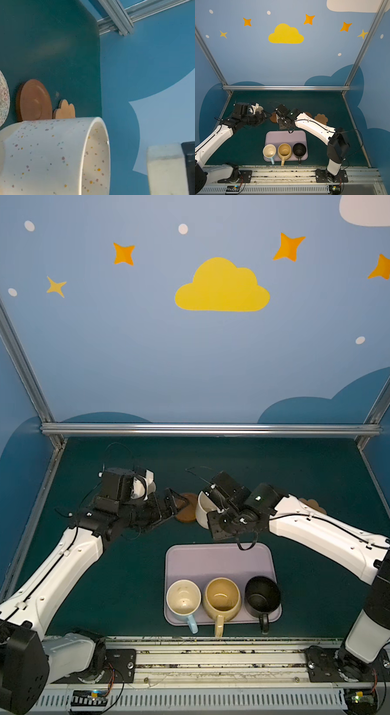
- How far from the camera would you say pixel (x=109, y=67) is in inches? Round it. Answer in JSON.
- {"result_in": 32}
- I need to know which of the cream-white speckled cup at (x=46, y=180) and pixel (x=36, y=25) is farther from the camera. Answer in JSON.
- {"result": "pixel (x=36, y=25)"}
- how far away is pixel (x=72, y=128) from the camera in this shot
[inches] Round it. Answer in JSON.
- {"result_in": 6}
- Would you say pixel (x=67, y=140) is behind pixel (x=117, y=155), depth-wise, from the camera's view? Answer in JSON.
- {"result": false}
